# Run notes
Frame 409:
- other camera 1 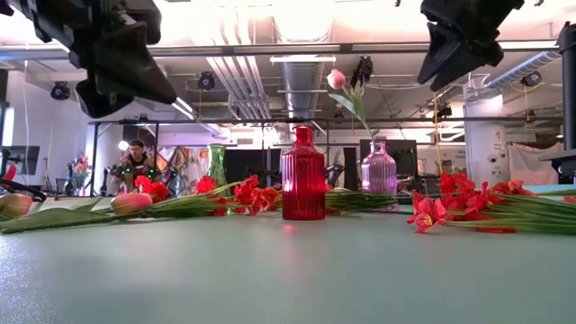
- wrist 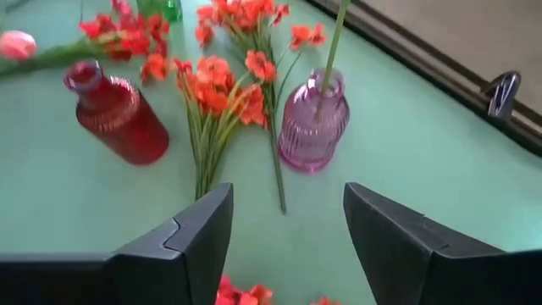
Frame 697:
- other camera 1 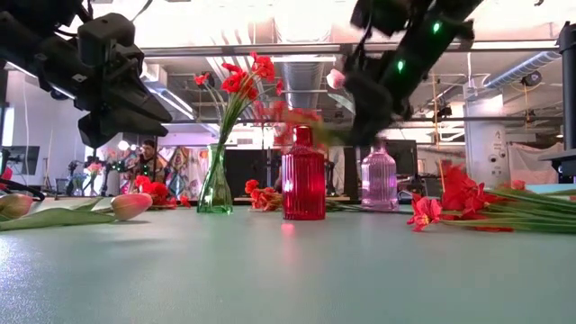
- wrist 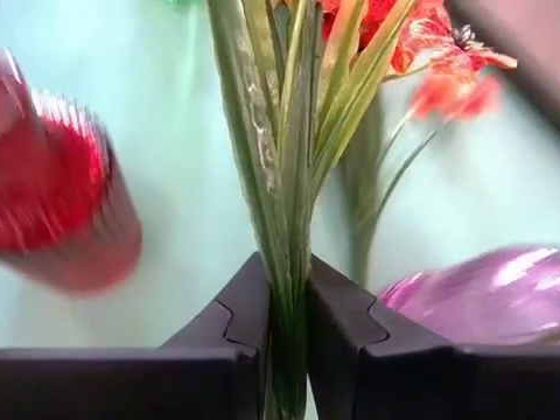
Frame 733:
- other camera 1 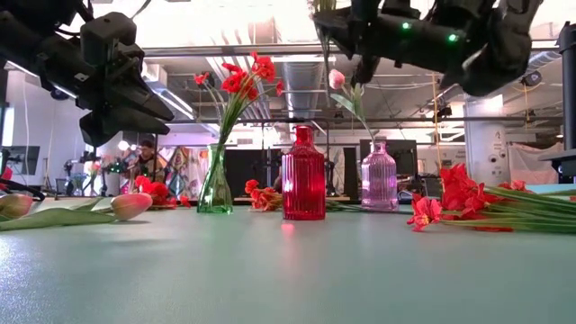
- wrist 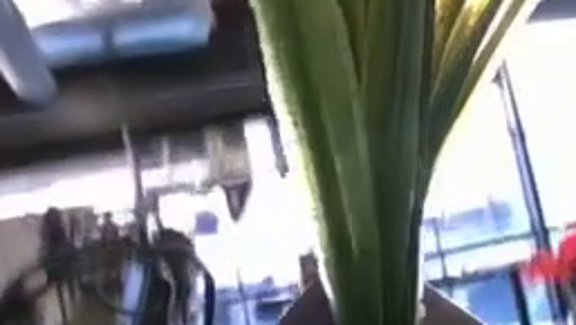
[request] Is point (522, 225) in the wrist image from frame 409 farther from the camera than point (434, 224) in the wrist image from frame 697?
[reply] yes
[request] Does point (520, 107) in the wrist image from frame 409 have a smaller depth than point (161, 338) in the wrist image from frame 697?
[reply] no
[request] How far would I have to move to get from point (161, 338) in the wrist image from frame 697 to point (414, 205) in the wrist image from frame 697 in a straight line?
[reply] 17.8cm
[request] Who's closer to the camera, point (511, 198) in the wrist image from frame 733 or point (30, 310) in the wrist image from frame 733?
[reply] point (30, 310) in the wrist image from frame 733
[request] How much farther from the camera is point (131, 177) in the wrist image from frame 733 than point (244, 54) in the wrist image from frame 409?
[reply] 335.8cm
